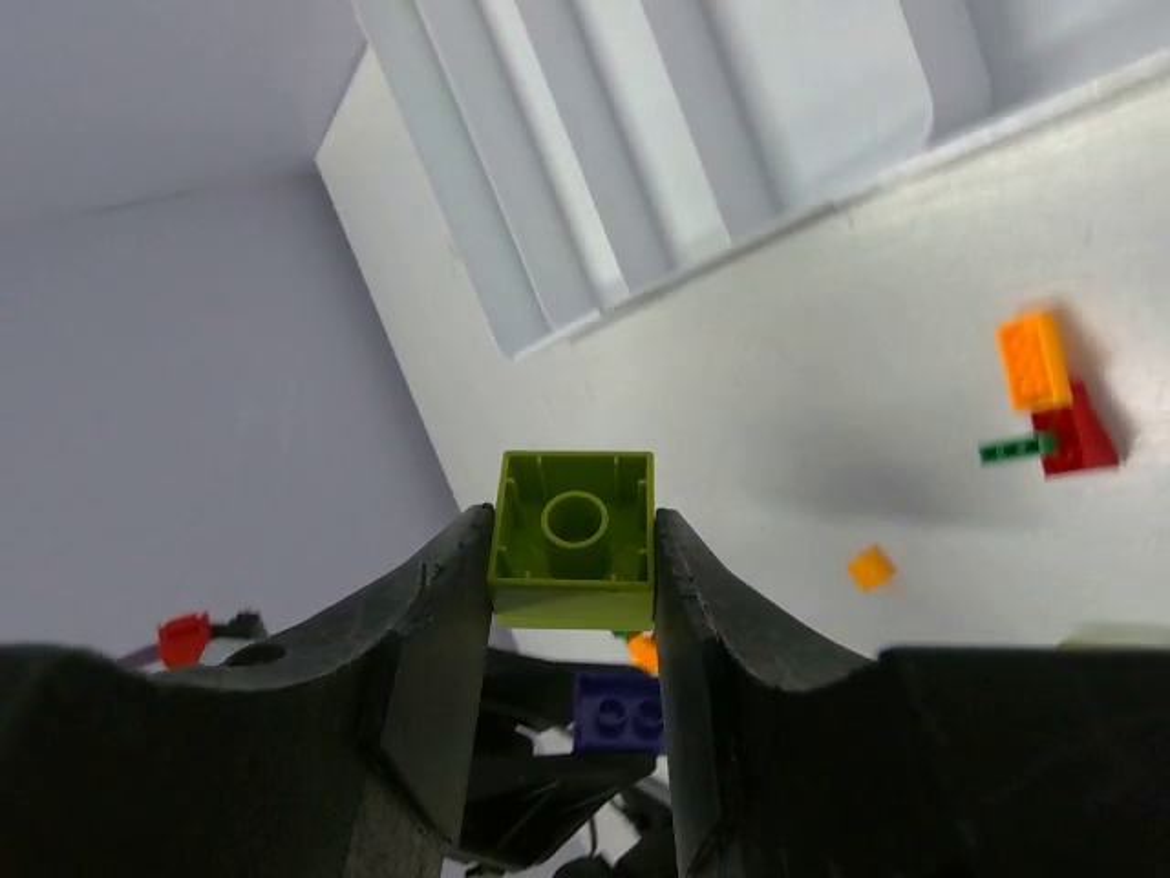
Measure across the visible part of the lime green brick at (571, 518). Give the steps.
Real span ~ 3.6 cm
Endpoints: (571, 452), (571, 628)
Span in the image = 628 - 452 = 176 px
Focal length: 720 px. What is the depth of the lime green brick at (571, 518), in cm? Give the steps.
Distance = focal length * real span / span in the image = 720 * 3.6 / 176 = 14.7 cm
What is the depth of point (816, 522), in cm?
37.9
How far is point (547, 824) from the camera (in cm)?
30.4
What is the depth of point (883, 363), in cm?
30.9
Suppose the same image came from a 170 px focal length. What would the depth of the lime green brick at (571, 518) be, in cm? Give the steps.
Distance = focal length * real span / span in the image = 170 * 3.6 / 176 = 3.5 cm
